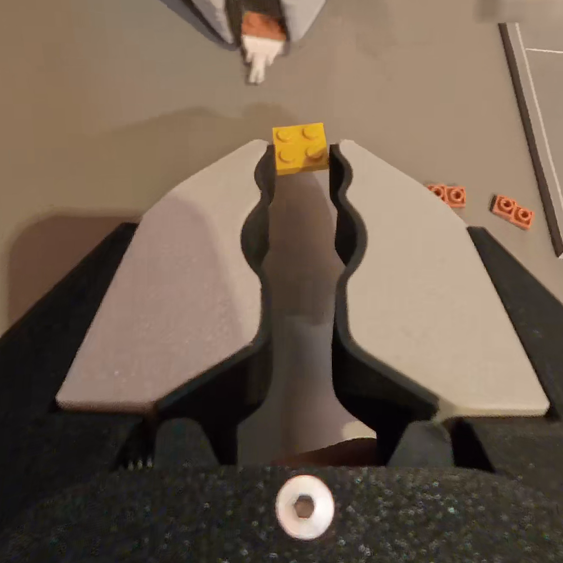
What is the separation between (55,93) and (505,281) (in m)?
0.153

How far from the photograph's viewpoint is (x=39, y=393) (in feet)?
0.231

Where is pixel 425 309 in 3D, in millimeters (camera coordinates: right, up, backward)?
(24, -4, -79)

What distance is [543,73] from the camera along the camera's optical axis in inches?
7.66

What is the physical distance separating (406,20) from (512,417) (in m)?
0.182

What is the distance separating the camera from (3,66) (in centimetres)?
15.4

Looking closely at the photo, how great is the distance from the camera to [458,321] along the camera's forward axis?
0.254ft

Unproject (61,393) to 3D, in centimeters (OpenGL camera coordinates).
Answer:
(-2.9, -1.4, -7.0)

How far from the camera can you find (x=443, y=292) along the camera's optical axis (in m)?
0.081

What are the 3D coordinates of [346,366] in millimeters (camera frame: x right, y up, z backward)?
(10, -12, -76)

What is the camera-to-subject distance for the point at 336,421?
0.537ft

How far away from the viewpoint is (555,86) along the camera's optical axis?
0.639ft

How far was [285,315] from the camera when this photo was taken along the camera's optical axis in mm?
164

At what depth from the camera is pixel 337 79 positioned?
178 millimetres
